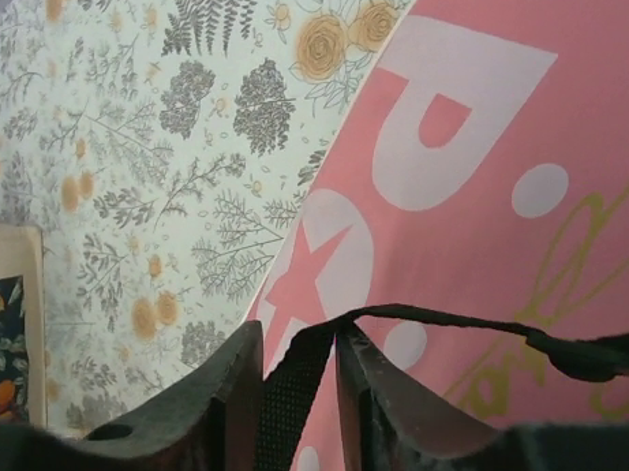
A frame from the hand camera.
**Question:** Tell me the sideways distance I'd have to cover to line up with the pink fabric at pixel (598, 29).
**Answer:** 107 millimeters right

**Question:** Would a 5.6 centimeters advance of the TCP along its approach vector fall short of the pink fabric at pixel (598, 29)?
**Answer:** yes

